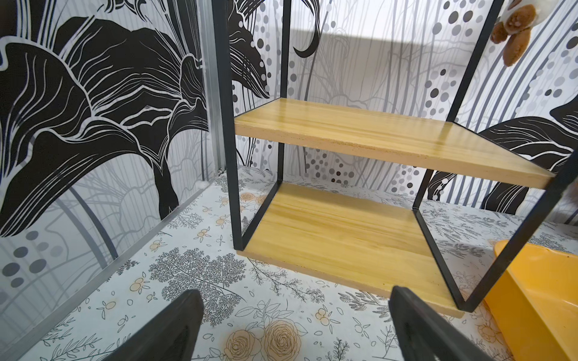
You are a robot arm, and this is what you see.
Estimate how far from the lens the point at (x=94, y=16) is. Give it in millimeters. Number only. 252
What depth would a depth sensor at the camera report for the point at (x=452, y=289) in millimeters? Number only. 261
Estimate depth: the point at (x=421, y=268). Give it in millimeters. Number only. 288
